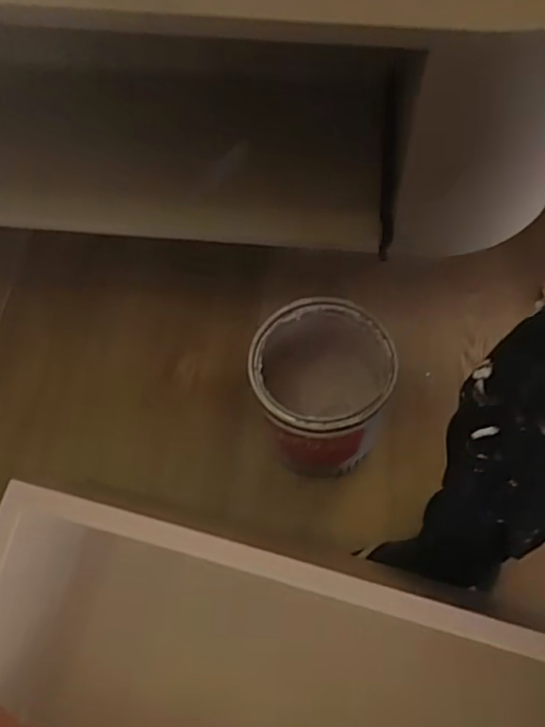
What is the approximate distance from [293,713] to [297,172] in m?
0.609

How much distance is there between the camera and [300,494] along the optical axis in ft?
2.801

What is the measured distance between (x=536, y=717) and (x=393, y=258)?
1.696 feet

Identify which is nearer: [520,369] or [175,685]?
[520,369]

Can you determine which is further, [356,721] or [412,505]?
[412,505]

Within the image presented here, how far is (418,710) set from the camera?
642 mm

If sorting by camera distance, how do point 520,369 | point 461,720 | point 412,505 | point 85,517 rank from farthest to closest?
point 412,505, point 461,720, point 85,517, point 520,369

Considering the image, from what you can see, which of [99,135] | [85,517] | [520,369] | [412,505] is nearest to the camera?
[520,369]

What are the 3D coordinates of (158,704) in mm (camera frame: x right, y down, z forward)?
(-119, 360, 657)

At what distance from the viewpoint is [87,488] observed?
678 millimetres

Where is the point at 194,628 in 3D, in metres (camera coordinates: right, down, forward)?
(-0.085, 0.293, 0.680)

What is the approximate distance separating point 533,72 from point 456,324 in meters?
0.414

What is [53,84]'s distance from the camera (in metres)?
0.727

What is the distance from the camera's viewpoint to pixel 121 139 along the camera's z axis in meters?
0.748

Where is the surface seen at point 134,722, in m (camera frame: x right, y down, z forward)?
(-0.143, 0.375, 0.653)

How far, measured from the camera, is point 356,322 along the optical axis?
701 millimetres

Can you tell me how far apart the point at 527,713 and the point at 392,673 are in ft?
0.467

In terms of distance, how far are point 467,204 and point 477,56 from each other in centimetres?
20.4

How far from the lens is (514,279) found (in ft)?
3.000

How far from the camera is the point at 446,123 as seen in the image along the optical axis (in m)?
0.528

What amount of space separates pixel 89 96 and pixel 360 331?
0.439 m

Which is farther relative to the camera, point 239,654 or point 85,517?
point 239,654

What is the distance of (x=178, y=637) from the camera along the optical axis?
679mm
